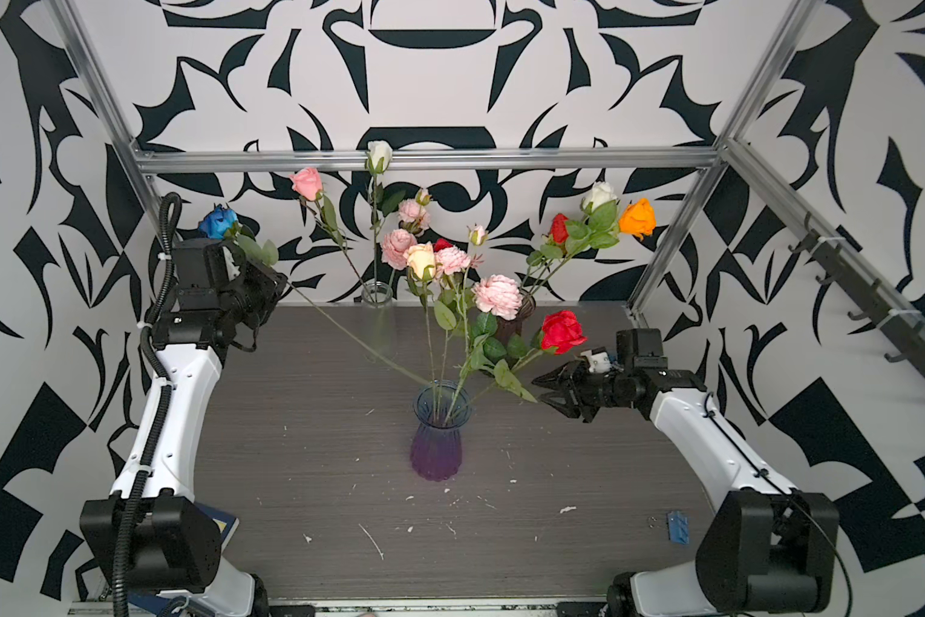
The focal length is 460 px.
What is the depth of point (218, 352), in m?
0.551
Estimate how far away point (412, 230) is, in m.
0.932
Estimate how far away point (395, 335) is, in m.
1.097
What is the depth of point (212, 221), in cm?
75.9
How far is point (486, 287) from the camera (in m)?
0.699
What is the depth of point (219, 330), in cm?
55.8
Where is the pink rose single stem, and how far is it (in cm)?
(324, 211), 88.6 cm
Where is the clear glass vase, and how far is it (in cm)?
(379, 318), 104.7 cm
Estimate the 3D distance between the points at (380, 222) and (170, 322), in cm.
51.2
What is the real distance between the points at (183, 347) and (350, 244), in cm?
68.1
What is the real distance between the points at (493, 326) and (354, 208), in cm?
53.1
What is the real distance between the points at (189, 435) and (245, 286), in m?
0.265
